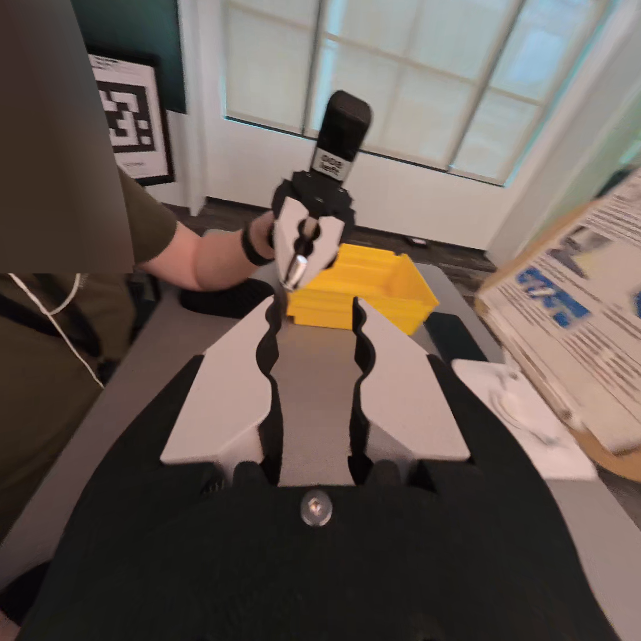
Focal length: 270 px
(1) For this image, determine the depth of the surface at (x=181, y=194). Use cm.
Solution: about 252.2cm
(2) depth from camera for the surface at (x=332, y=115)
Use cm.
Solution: about 24.8cm
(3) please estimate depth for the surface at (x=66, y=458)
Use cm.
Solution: about 30.4cm
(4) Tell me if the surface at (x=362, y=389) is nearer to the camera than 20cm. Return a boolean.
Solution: true
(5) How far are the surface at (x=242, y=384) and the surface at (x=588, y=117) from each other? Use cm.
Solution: about 383.0cm
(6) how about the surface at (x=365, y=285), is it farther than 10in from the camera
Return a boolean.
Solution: true
